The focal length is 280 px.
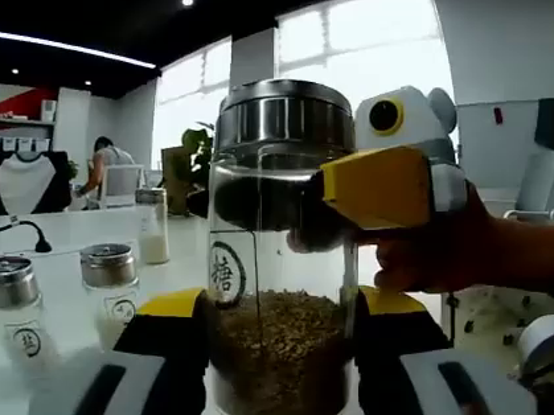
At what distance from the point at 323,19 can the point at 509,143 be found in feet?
6.883

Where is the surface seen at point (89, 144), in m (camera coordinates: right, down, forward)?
(-3.440, -1.014, 4.137)

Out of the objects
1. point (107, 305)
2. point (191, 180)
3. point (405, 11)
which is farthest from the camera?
point (405, 11)

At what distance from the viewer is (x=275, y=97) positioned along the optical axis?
0.082 metres

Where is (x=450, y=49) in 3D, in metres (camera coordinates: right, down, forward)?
(1.408, -1.219, 1.645)

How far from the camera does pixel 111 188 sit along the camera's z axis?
218.5 centimetres

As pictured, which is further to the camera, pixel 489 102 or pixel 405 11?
pixel 405 11

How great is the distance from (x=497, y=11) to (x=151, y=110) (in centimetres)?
471.3

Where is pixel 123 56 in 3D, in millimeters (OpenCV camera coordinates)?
(-2148, -1991, 2975)

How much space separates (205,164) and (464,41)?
219.9cm

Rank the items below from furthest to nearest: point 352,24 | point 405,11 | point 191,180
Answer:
1. point 352,24
2. point 405,11
3. point 191,180

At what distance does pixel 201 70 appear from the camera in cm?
334.1

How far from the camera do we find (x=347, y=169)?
2.49 inches

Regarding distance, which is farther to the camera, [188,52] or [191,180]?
[188,52]

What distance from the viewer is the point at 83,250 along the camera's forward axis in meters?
0.172

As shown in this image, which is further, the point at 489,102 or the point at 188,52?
the point at 188,52

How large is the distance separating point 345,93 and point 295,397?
2528 millimetres

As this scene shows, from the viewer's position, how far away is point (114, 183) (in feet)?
7.194

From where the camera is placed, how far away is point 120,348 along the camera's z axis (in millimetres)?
70

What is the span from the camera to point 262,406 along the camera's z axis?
0.269ft

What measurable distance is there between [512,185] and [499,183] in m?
0.116

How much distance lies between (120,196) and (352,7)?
2847 millimetres

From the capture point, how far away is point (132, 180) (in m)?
2.317
